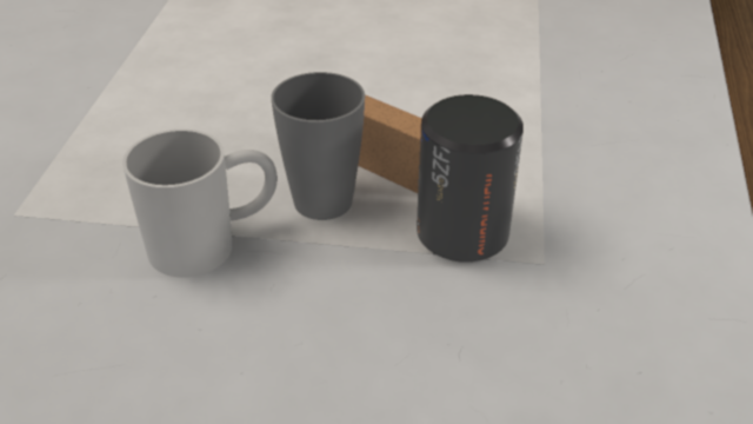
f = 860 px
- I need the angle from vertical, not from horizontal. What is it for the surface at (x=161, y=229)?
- about 2 deg
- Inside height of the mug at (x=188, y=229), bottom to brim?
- about 3.3in
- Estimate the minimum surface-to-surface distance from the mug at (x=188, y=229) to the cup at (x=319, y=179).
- about 0.4in
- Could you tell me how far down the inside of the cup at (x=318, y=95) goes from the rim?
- about 3.9in
